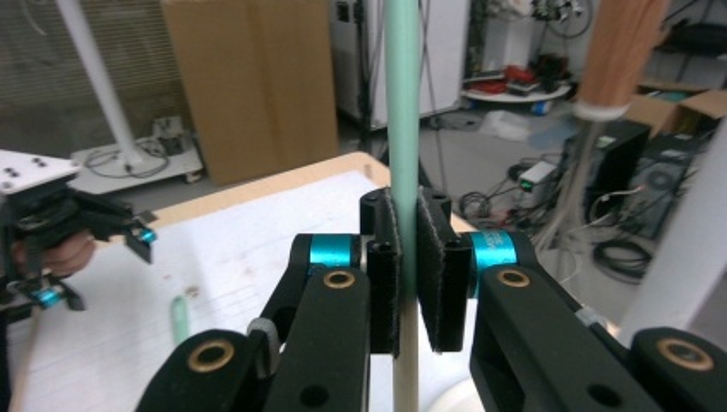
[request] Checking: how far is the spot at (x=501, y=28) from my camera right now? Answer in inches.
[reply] 108.4 in
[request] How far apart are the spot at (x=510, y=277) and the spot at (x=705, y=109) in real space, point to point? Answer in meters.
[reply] 2.579 m
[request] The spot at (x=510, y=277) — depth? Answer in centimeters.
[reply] 7.2 cm
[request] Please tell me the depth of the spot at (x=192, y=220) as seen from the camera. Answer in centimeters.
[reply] 61.7 cm
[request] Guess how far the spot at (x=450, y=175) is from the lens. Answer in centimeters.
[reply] 203.6 cm
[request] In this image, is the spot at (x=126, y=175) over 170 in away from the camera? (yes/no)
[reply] no
